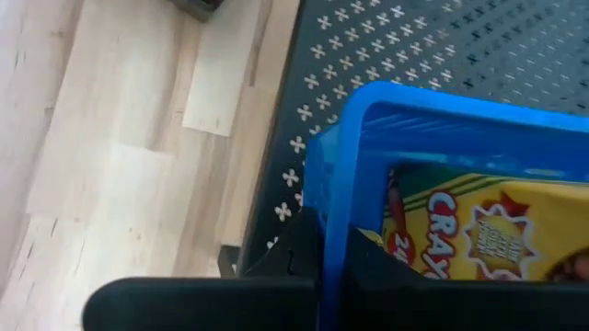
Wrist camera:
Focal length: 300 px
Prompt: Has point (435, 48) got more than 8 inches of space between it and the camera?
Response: No

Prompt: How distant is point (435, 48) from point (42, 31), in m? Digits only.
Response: 0.281

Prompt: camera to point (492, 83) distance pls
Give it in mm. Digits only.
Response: 177

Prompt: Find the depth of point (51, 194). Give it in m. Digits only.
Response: 0.222

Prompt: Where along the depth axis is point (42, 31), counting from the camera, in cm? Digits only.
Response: 22.6

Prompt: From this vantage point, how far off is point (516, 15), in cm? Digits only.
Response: 18.7

